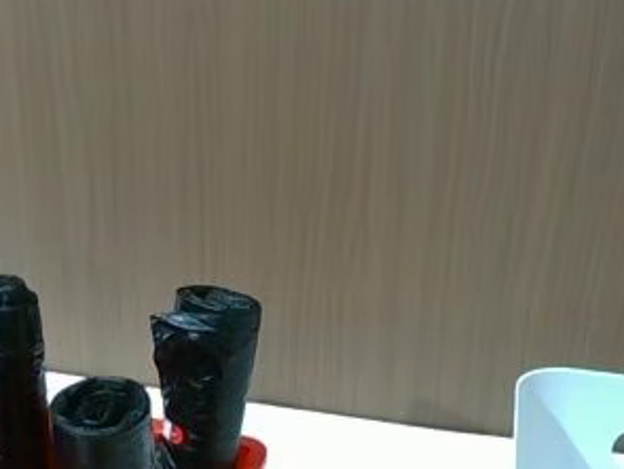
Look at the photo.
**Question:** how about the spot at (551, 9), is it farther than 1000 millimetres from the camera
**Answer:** no

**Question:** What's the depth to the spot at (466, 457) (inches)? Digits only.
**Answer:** 23.5

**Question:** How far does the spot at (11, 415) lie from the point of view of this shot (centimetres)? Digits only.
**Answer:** 44.1

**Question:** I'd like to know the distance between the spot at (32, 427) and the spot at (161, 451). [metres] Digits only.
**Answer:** 0.079

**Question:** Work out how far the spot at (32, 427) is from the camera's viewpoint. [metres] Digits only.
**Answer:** 0.450

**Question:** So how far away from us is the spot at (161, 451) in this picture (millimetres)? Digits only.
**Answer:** 435

